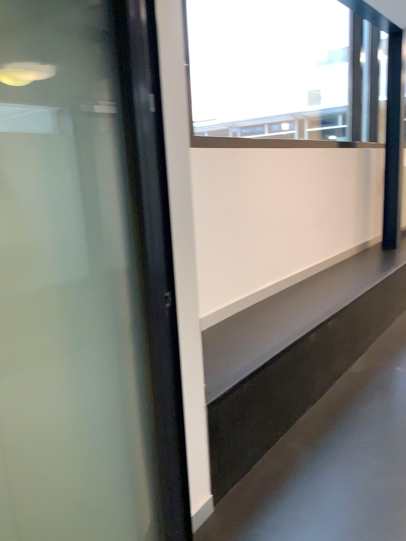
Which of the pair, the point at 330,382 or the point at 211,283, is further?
the point at 330,382

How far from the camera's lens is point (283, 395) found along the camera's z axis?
2443 mm

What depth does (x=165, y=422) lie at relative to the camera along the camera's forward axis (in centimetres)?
150

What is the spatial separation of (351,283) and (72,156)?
2795 millimetres

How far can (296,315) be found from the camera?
289cm

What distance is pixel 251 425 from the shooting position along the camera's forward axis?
216 centimetres

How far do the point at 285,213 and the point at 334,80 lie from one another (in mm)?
1884

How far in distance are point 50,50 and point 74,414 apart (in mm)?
1004

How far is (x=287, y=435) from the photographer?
94.6 inches

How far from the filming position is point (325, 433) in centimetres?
240

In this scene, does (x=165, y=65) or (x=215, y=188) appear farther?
(x=215, y=188)

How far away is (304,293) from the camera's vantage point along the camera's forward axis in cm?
331

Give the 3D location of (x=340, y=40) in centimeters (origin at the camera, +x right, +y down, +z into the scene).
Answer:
(135, -219, 438)

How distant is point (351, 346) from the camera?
3.31 metres

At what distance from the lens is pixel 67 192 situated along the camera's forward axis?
4.06ft

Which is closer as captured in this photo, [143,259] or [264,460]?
[143,259]

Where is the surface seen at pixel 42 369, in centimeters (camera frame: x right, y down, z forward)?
(-43, 29, 122)

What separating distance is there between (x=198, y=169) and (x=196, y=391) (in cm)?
127

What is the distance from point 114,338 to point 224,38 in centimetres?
358

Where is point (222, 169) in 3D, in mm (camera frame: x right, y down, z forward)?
(121, -582, 2738)

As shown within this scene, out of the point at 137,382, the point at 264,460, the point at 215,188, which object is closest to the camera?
the point at 137,382

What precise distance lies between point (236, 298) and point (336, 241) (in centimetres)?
178

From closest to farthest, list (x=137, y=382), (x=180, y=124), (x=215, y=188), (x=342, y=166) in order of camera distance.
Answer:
(x=137, y=382), (x=180, y=124), (x=215, y=188), (x=342, y=166)
